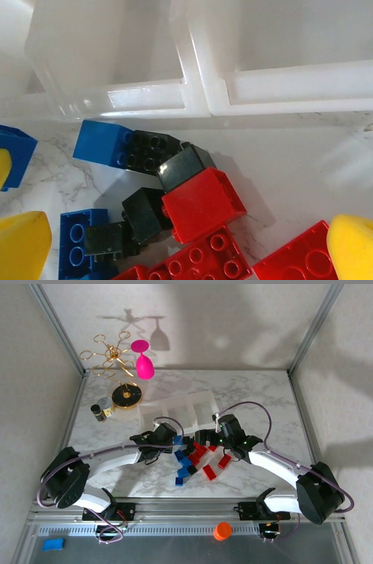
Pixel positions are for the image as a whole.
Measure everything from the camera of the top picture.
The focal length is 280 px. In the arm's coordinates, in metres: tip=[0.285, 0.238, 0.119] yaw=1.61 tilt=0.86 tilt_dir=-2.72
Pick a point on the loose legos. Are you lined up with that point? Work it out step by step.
Loose legos: pixel (198, 210)
Spot straight below the gripper: (254, 225)
Gap right in the image ≈ -0.026 m
Gap up in the image ≈ 0.009 m
Image right, in the arm's axes = (cos(yaw), sin(yaw)) = (cos(1.61), sin(1.61)) = (-0.039, 0.999)
Image up, in the arm's axes = (-sin(yaw), cos(yaw)) = (-0.999, -0.039)
Move = gap right · image right + gap up · image up = -0.026 · (-0.039, 0.999) + 0.009 · (-0.999, -0.039) = (-0.008, -0.026) m
Goal = tip + move = (0.285, 0.238) + (-0.008, -0.026) = (0.277, 0.212) m
Length of the move = √((-0.008)² + (-0.026)²) = 0.027 m
Lined up (within 0.02 m)? 0.027 ≥ 0.02, so no
